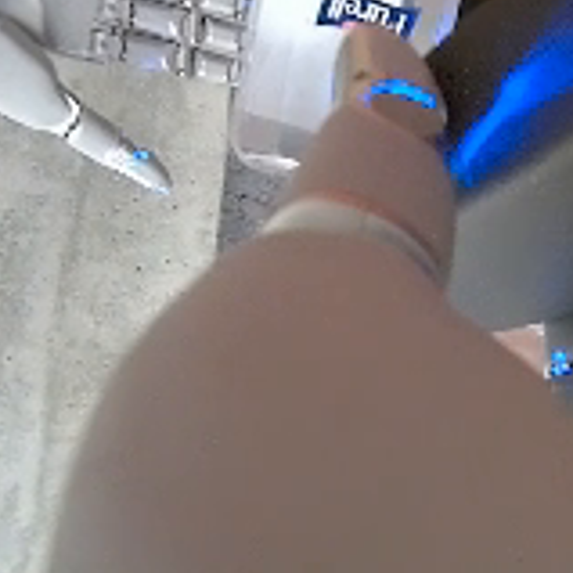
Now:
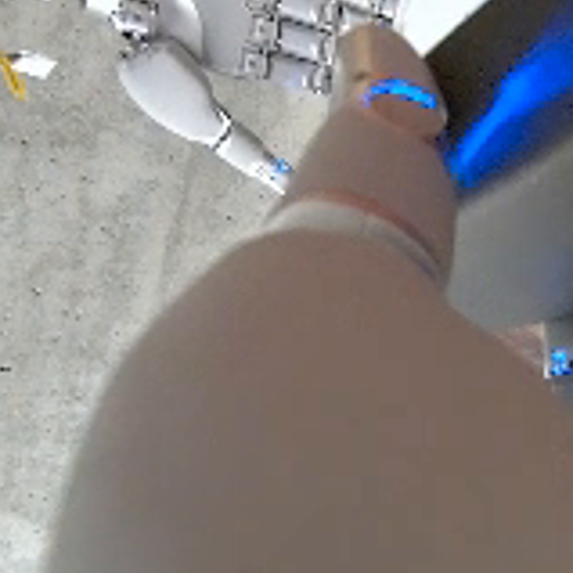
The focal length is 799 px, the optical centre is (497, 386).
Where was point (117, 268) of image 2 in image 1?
[6, 290]
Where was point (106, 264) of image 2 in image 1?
out of view
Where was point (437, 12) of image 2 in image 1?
out of view
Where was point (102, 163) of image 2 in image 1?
out of view
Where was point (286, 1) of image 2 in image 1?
out of view
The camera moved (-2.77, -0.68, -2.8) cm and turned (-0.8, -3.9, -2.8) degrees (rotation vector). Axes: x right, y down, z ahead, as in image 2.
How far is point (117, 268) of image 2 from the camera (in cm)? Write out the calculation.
Same point in image 1: (6, 290)
Lens distortion: small, but non-square pixels can throw off triangulation
Depth ~ 101.2 cm
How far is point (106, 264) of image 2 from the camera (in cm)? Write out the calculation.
Same point in image 1: out of view, so can't triangulate
Depth ~ 99.8 cm
